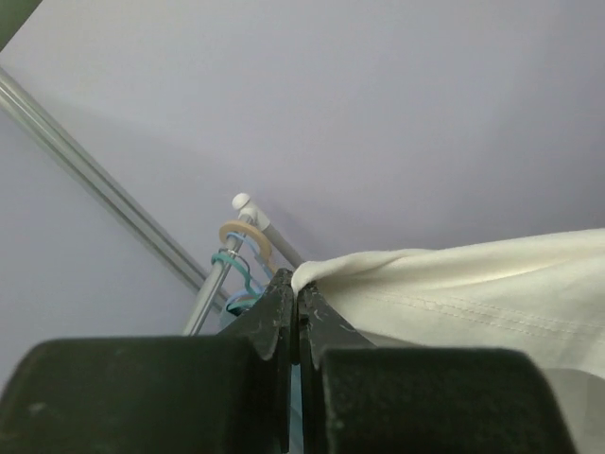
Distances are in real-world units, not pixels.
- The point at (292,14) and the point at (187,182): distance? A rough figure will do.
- 29 centimetres
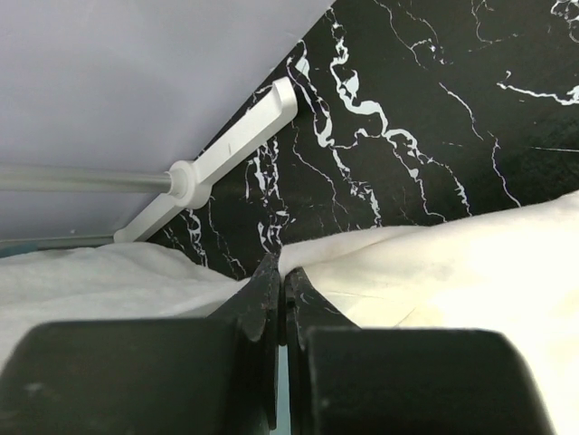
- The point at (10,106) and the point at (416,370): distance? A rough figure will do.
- 35 centimetres
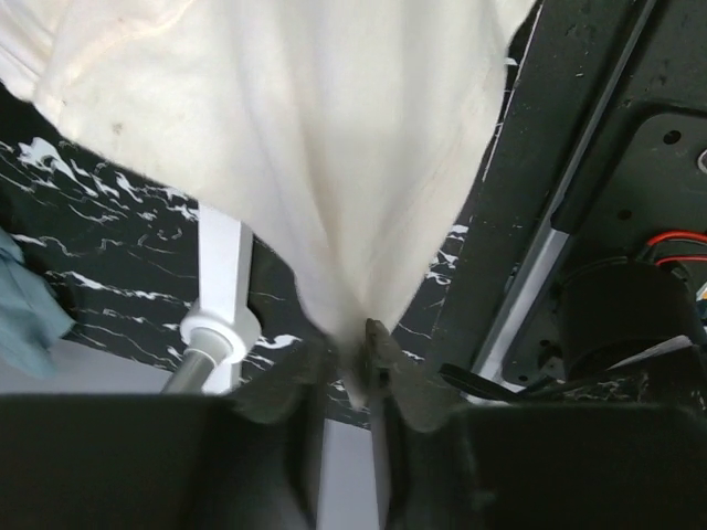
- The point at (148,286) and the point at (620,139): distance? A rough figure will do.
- 35 centimetres
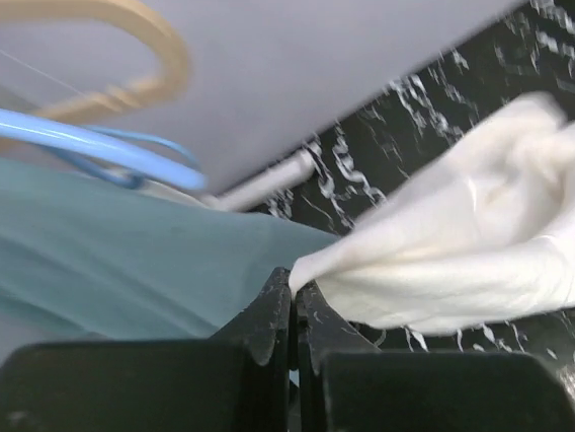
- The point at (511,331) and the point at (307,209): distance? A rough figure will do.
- 30 centimetres
